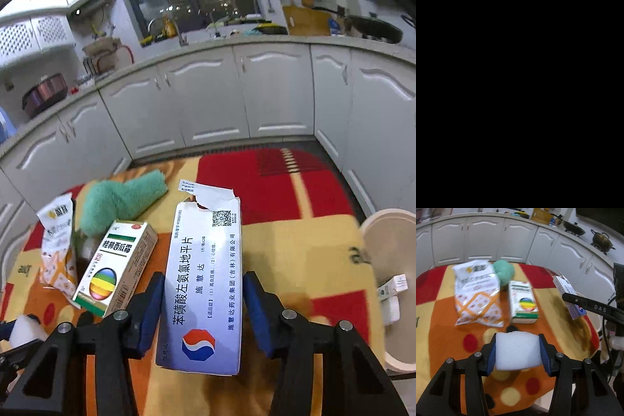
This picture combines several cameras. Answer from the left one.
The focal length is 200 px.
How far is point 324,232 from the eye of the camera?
0.17 m

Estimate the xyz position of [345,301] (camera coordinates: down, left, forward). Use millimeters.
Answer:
(72, -113, 119)

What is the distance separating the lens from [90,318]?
15.5cm

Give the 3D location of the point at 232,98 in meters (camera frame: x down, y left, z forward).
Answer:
(-0.693, -0.157, 1.098)

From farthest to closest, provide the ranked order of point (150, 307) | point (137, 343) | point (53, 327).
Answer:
point (53, 327) > point (150, 307) > point (137, 343)

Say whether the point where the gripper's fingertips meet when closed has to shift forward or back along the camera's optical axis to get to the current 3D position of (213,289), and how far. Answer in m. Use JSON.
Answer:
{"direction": "back", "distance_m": 0.025}

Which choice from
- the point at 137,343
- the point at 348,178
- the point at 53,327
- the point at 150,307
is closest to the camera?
the point at 137,343

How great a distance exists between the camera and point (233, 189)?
241mm

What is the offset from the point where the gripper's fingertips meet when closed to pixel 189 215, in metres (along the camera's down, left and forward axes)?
(-0.044, 0.009, 0.007)

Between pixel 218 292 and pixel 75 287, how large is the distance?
16.9 centimetres

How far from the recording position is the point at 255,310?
0.274ft

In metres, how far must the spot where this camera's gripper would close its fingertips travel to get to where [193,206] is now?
0.05

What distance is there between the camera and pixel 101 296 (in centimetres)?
14.3

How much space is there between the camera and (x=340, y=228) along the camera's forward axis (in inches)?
6.55

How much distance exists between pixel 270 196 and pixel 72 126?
1131 mm

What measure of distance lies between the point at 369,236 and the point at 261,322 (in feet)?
0.96

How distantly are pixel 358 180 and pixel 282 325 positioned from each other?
0.93m

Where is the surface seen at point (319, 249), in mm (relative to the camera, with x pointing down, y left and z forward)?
(35, -103, 158)

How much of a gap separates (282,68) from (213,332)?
1298 millimetres

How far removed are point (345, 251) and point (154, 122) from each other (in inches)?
53.79

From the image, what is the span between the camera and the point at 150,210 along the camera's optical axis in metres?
0.25

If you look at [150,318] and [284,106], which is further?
[284,106]

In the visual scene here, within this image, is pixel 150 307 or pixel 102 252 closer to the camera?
pixel 150 307

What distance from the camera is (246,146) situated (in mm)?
1325

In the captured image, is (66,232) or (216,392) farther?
(66,232)

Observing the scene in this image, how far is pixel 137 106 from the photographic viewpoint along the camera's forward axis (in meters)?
1.15

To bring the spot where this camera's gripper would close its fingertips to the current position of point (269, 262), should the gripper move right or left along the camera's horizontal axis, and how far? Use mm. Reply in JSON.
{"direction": "right", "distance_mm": 58}
